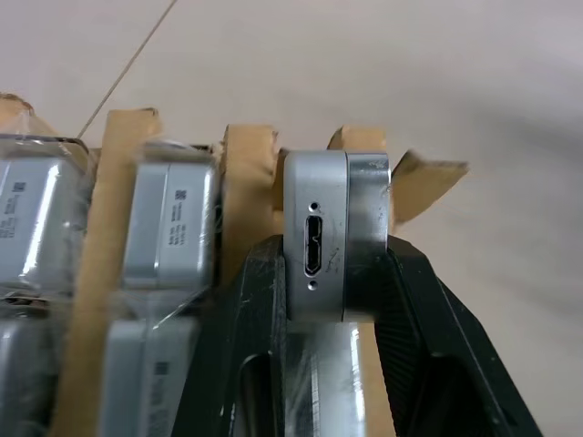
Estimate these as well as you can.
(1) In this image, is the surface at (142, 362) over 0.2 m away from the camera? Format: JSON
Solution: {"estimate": false}
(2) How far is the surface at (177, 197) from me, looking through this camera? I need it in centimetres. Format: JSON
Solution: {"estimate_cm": 11.2}
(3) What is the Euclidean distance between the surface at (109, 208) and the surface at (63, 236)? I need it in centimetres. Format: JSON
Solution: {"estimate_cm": 1.6}
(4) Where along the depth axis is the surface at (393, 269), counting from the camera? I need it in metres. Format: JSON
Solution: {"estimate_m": 0.072}
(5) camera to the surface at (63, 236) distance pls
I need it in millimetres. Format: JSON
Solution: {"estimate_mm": 112}
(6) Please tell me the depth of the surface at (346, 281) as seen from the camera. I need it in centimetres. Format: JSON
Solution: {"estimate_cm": 8.0}
